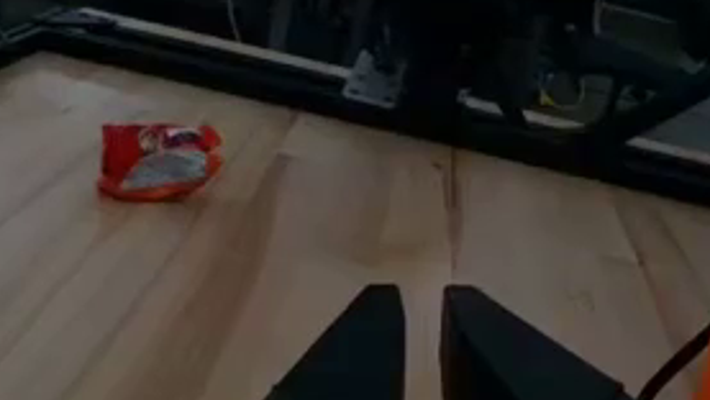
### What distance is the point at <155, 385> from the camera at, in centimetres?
36.7 centimetres from the camera.

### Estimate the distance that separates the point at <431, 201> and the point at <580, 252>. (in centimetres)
Looks like 11.4 centimetres.

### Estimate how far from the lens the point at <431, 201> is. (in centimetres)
Depth: 62.4 centimetres.

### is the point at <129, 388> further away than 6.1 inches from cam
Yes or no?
yes

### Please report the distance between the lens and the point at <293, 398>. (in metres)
Approximately 0.073 metres.

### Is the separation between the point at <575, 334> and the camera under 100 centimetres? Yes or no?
yes

